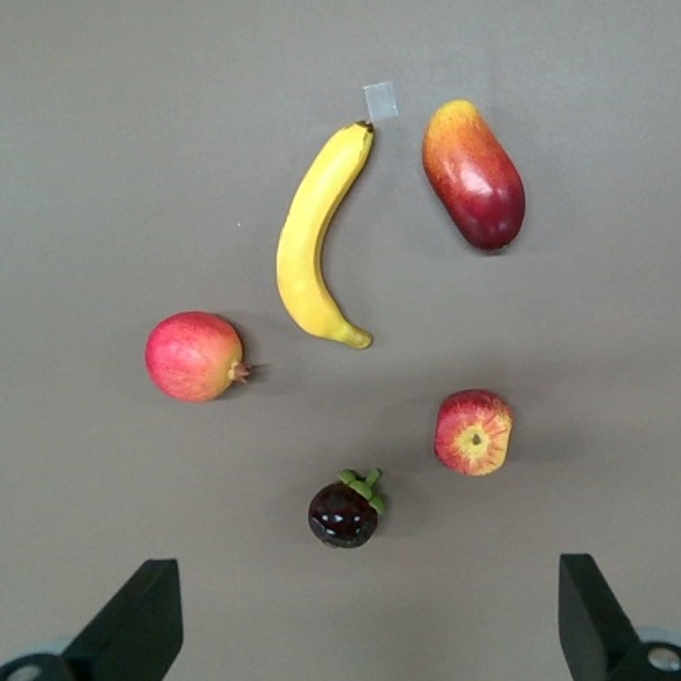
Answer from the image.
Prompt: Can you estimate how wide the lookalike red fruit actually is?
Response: about 7.8 centimetres

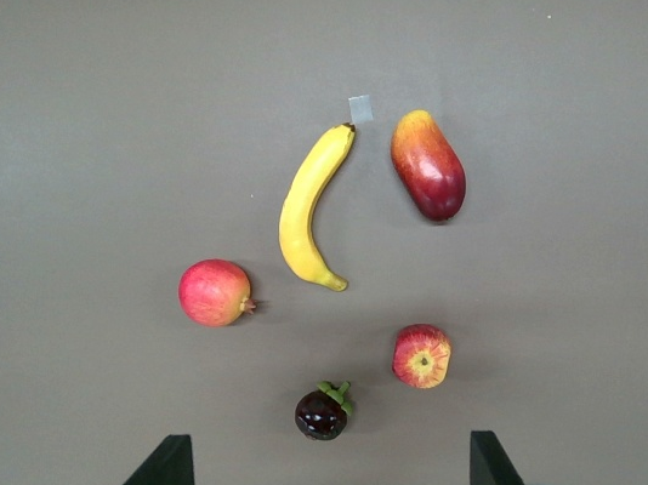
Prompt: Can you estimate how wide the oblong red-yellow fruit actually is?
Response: about 6.3 centimetres

